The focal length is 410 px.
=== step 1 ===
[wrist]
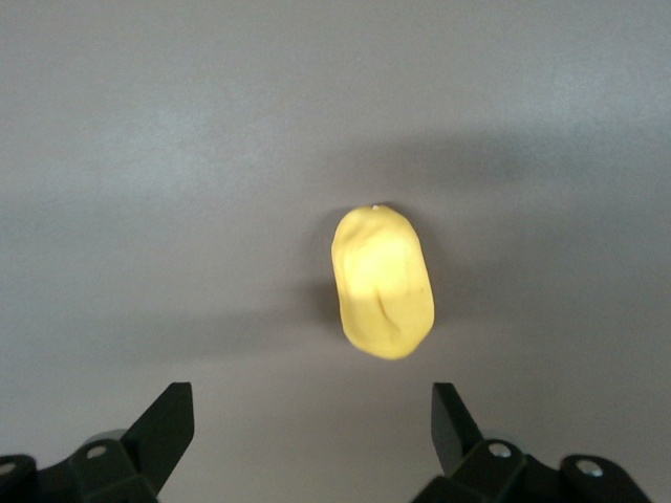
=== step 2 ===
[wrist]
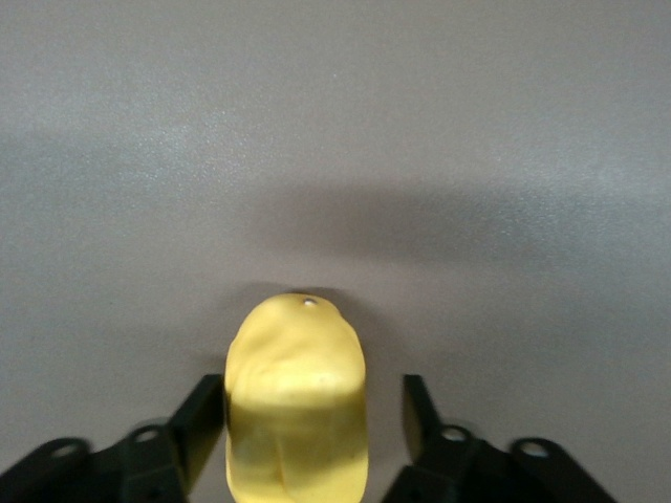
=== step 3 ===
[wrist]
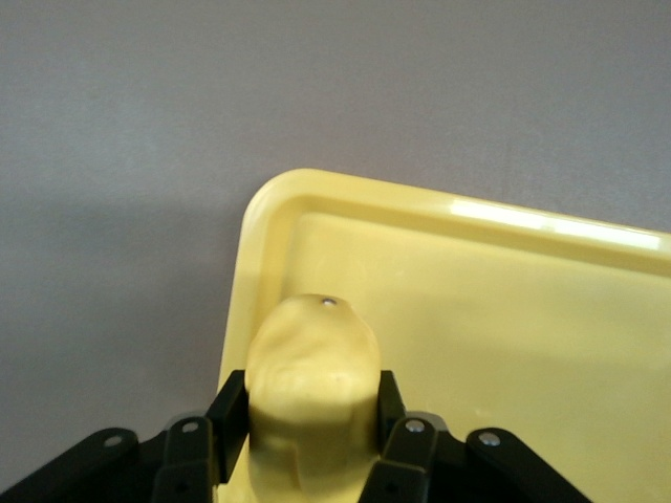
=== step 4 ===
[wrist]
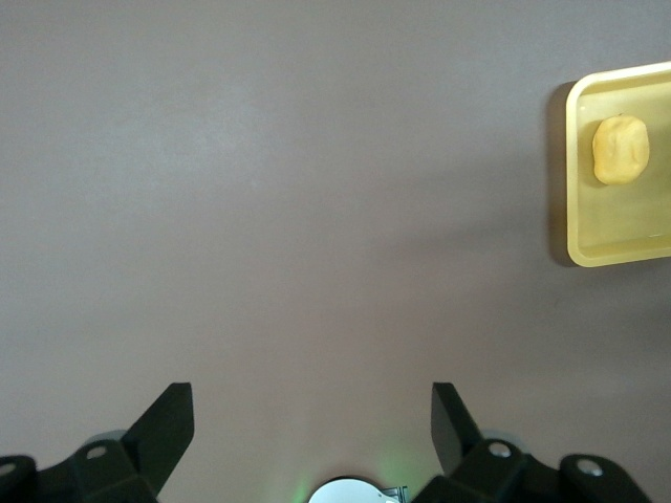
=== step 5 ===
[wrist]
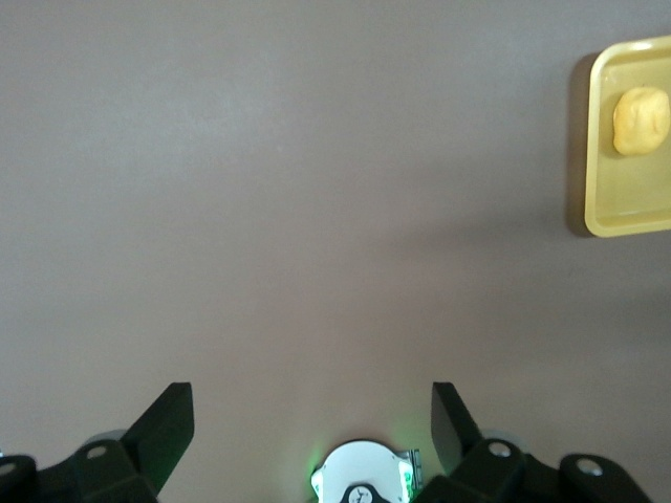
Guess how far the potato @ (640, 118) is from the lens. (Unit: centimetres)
54.0
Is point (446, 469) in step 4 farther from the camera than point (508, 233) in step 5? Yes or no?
No.
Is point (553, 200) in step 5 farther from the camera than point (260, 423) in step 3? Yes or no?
Yes.
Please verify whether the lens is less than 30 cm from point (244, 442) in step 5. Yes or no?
No.
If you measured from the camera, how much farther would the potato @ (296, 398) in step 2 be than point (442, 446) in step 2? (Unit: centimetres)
2.2
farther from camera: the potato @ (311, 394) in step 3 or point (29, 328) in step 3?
point (29, 328) in step 3
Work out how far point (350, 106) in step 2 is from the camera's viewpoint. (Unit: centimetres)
15.6
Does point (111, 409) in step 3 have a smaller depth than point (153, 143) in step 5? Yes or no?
Yes.
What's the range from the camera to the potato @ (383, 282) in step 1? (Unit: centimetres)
20.8
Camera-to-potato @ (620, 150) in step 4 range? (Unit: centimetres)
53.0
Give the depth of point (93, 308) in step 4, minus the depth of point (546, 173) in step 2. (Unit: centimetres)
47.7
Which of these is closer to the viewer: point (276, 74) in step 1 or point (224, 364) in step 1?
point (276, 74) in step 1
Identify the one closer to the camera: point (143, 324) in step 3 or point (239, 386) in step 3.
point (239, 386) in step 3
